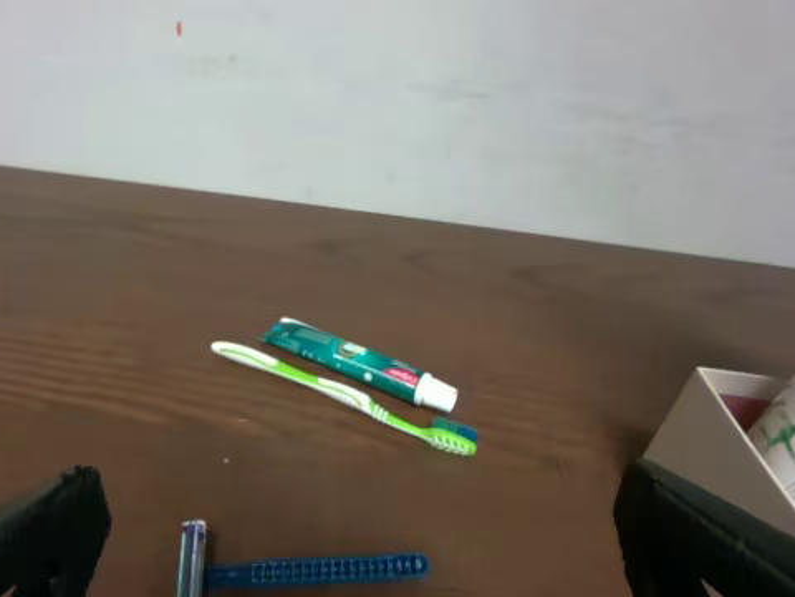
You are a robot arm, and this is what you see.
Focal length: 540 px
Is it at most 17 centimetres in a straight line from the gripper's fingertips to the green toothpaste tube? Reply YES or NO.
NO
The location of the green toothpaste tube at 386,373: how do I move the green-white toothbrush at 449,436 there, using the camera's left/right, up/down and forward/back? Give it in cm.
3.6 centimetres to the left, 3.4 centimetres up and 2.9 centimetres forward
